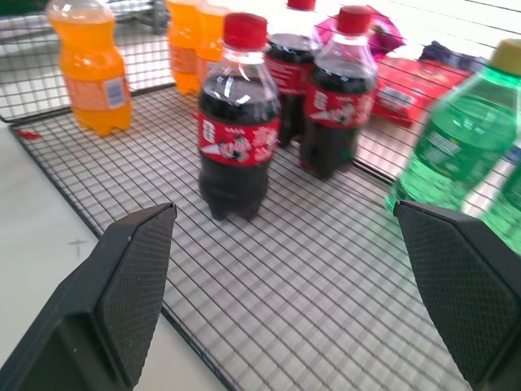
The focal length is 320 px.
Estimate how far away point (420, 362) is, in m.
0.211
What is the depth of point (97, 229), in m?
0.270
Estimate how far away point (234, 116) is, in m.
0.225
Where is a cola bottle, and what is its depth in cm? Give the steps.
Position in the image: (240, 122)
Edges: (199, 116), (279, 116)
Span in pixels = 279 - 199 = 80 px
Actual span ≈ 6.0 cm
Distance = focal length * actual span / span in pixels = 320 * 6.0 / 80 = 24.0 cm
